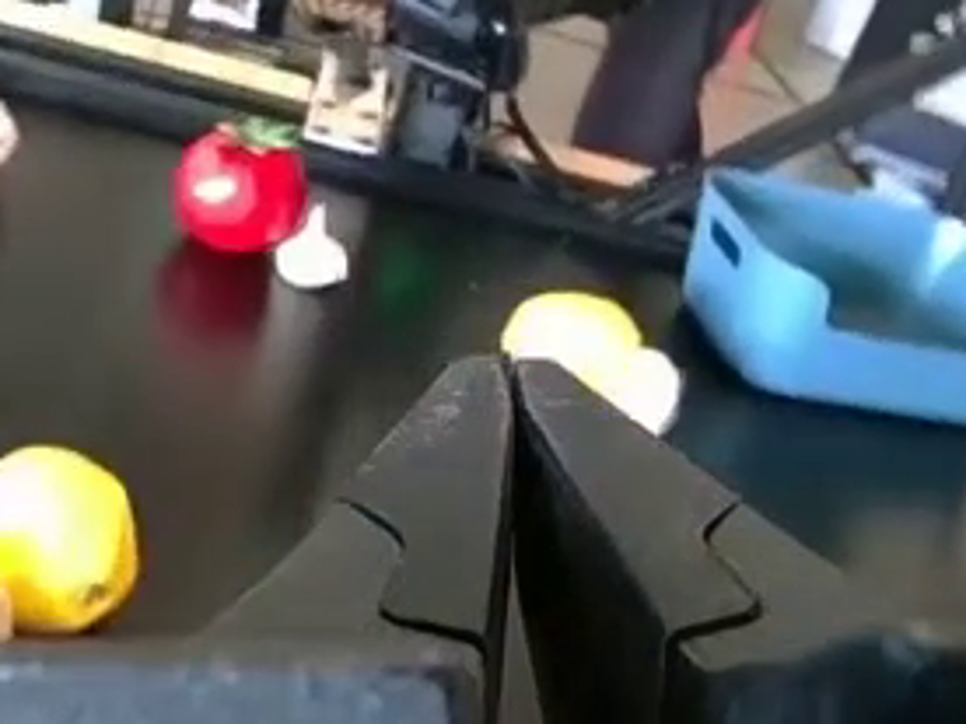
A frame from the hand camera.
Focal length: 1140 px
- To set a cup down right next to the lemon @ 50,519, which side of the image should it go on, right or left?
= left
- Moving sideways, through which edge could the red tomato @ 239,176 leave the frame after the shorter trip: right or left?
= left
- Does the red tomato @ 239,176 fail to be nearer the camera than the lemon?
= yes
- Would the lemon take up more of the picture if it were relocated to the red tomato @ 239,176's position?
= no
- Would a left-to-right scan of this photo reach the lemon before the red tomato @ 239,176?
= yes
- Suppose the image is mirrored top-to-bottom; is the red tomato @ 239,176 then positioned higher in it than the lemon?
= no
